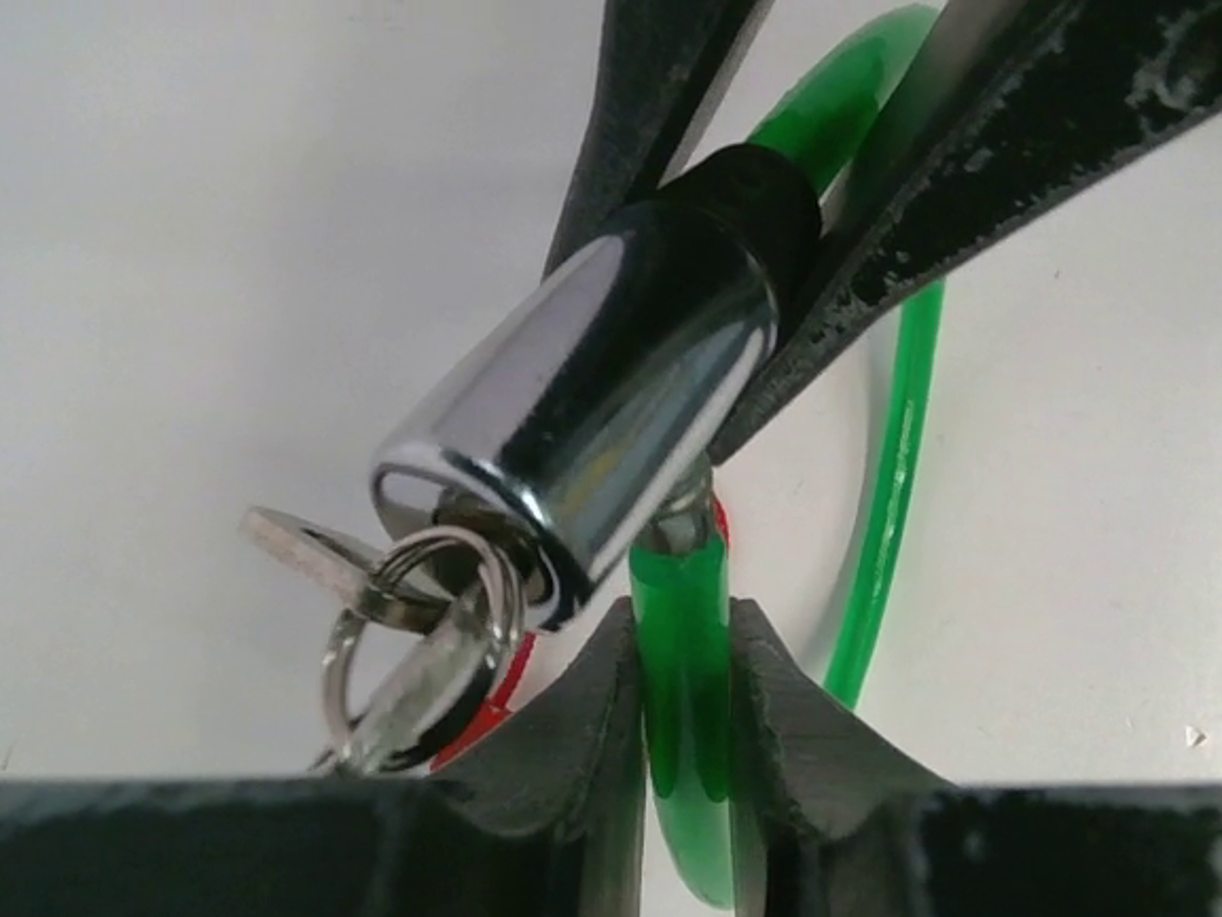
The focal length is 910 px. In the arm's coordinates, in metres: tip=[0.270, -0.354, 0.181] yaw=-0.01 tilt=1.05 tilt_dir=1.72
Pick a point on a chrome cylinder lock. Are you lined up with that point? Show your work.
Chrome cylinder lock: at (589, 392)
Spot straight below the gripper: (687, 620)
Error right in the picture ≈ 0.013 m (as if seen from straight overhead; perspective puts the point's pixel left of the landing spot)
Error up in the picture ≈ 0.017 m
Picture right, in the arm's axes = (cos(yaw), sin(yaw)) = (cos(-0.01), sin(-0.01)) = (1.000, -0.010)
Picture up, in the arm's axes = (-sin(yaw), cos(yaw)) = (0.010, 1.000)
Move = error right × picture right + error up × picture up = 0.013 × (1.000, -0.010) + 0.017 × (0.010, 1.000) = (0.013, 0.017) m
Goal = tip + move = (0.270, -0.354) + (0.013, 0.017) = (0.283, -0.337) m
Distance to move = √(0.013² + 0.017²) = 0.021 m
Lined up (within 0.02 m)? 0.021 ≥ 0.02, so no
